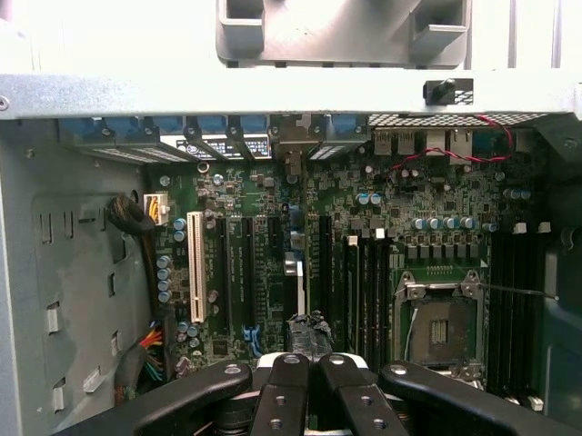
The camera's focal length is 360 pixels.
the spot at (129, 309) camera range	0.256m.
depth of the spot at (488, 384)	0.306m.
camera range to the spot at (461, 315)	0.302m.
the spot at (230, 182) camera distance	0.287m.
